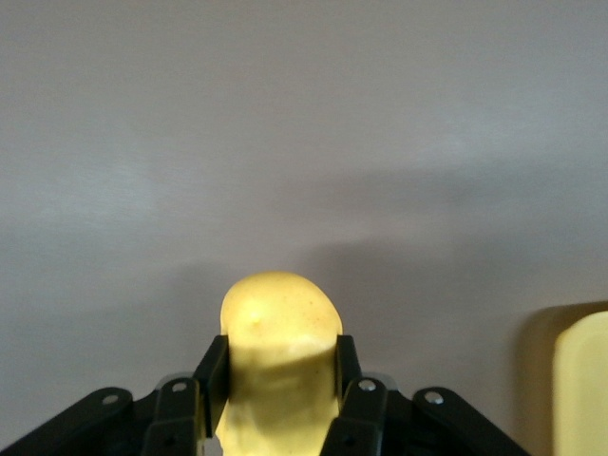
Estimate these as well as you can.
Measured from the camera, the closer of the spot at pixel (332, 187) and the potato located at (280, 303) is the potato located at (280, 303).
In camera coordinates, the spot at pixel (591, 377) has a depth of 11.4 inches.
The distance between the lens and the spot at pixel (235, 94) is 10.2 inches.
The depth of the spot at pixel (569, 259) is 11.1 inches.
The spot at pixel (135, 359) is at a depth of 10.8 inches.
